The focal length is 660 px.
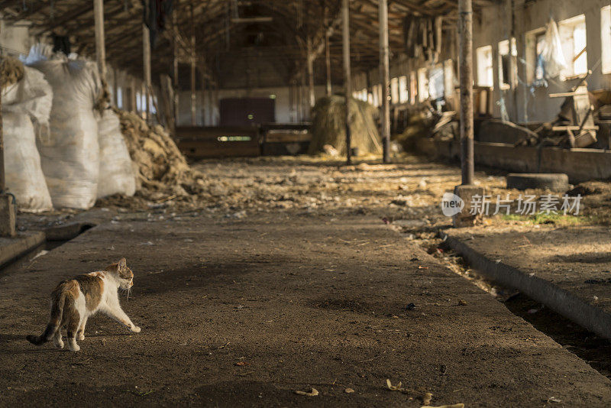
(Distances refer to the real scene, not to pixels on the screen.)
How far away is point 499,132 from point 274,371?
14.3 meters

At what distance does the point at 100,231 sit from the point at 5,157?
5.94ft

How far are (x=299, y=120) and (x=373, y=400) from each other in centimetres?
3801

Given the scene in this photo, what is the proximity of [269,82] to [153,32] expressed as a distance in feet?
115

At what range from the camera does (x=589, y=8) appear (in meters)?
13.4

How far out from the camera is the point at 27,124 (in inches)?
335

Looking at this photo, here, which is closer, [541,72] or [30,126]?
[30,126]

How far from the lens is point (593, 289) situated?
4.07 metres

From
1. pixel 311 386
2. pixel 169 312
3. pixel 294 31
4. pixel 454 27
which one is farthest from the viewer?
pixel 294 31

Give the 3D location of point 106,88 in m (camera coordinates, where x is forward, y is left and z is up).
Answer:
(9.86, 2.99, 1.74)

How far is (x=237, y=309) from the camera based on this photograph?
13.3ft

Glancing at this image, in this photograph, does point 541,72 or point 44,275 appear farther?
point 541,72

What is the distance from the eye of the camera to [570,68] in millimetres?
14477

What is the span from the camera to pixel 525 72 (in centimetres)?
1653

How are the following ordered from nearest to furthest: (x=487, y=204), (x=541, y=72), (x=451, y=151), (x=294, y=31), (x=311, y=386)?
(x=311, y=386)
(x=487, y=204)
(x=541, y=72)
(x=451, y=151)
(x=294, y=31)

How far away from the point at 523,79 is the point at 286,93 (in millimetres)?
28927

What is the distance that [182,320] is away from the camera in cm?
382

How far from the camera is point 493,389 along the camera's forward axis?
270 cm

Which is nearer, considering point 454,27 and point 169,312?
point 169,312

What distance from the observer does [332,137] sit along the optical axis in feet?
76.9

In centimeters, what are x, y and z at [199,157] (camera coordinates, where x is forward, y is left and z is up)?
(2394, 386, 169)

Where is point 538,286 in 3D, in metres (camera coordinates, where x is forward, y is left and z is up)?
(4.52, -1.60, -0.57)

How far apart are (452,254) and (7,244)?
4284 mm
